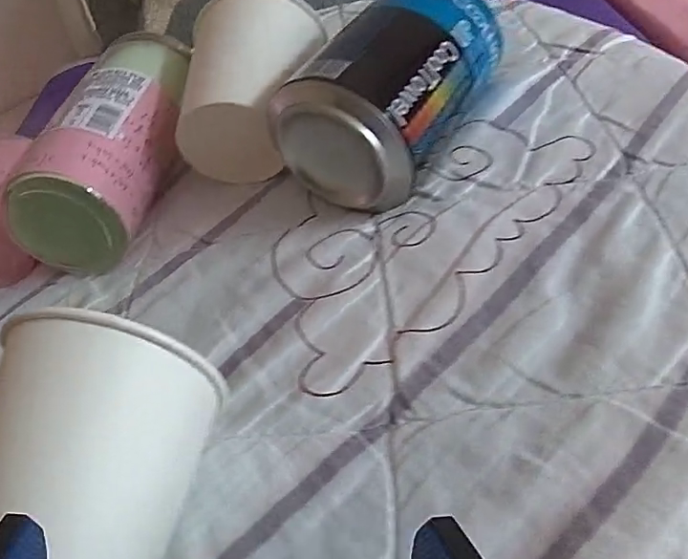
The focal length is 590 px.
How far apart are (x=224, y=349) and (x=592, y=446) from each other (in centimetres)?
13.1

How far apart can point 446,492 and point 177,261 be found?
15.8cm

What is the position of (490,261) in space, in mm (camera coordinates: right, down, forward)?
(52, -7, 205)

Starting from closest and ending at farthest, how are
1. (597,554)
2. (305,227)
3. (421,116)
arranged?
(597,554)
(421,116)
(305,227)

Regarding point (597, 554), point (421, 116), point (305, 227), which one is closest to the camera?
point (597, 554)

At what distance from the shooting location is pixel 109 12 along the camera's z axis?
921 millimetres

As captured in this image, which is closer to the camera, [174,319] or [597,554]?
[597,554]

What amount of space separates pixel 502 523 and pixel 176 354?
9.8 centimetres

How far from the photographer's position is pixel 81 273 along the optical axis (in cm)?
26.8

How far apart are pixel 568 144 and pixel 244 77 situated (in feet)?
0.465

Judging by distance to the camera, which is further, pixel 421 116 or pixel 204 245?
pixel 204 245

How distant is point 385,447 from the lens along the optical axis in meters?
0.167

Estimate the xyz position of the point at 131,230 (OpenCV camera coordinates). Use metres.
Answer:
(-0.094, -0.023, 0.252)

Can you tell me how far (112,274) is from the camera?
262 mm

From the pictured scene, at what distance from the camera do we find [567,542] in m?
0.132

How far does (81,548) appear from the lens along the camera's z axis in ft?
0.406

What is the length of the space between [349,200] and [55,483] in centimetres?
15.4

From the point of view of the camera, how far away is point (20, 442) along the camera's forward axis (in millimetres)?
131

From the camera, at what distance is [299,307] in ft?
0.703

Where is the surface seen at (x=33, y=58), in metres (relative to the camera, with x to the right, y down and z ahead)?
(-0.677, -0.540, 1.161)

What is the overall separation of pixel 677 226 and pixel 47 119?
88.0 centimetres

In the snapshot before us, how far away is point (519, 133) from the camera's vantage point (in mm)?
251
